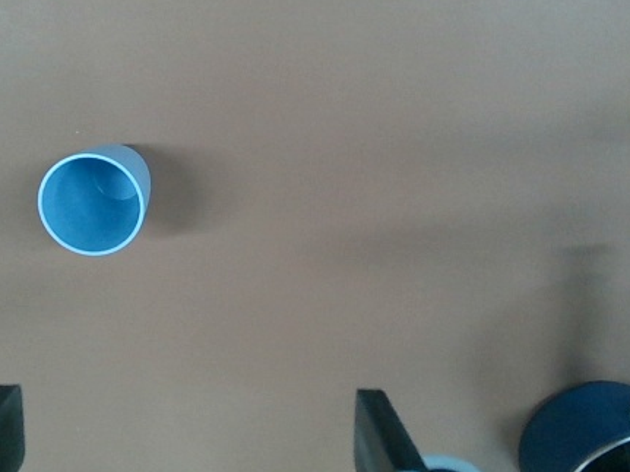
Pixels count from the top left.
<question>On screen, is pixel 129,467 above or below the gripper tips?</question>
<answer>below</answer>
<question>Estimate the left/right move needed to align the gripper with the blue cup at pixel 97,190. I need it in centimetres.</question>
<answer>left: 11 cm</answer>
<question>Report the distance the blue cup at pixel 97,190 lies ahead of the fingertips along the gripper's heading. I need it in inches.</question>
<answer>14 in</answer>
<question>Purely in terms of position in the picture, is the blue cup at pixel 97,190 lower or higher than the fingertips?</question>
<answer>higher</answer>
